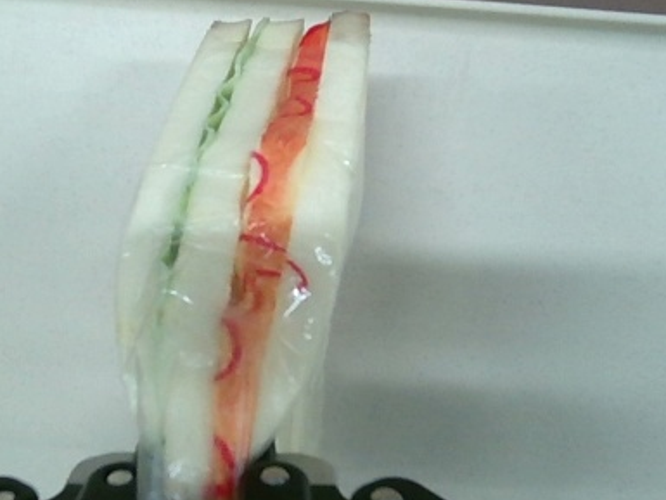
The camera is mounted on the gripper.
**Estimate the real-world distance between the tray at (573, 307) and the point at (594, 76). [inches] Tell me briefly.**
About 3.4 in apart.

**Estimate the real-world distance between the sandwich at (244, 253) and the point at (156, 21). [inches] Tell me briefly.**
About 5.8 in apart.

**Estimate the real-world distance between the point at (526, 258) and the point at (30, 431). [inches] Tell me briefly.**
About 8.1 in apart.

**Estimate the real-world distance between the point at (134, 353) and the point at (272, 94). [inches] Tell me briefly.**
About 2.7 in apart.

